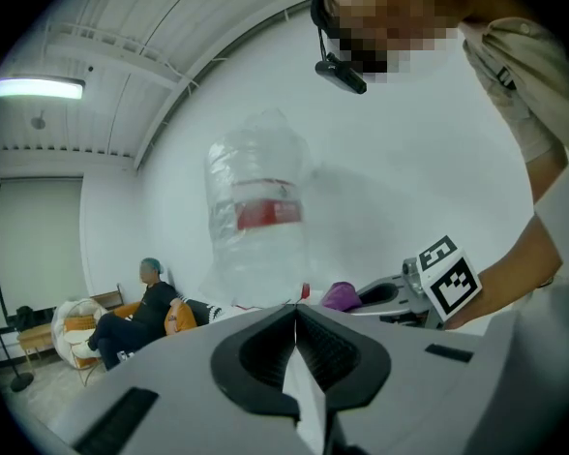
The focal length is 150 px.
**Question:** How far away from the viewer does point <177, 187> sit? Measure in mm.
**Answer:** The camera is 1172 millimeters from point <177, 187>.

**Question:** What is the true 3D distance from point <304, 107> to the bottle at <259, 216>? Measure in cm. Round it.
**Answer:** They're about 60 centimeters apart.

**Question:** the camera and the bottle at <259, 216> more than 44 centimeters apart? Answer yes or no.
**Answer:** No

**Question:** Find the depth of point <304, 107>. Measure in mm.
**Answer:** About 554 millimeters from the camera.

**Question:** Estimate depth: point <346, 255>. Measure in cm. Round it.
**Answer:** 50 centimeters from the camera.

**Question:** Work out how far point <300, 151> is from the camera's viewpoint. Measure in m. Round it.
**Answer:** 0.40 meters or so.

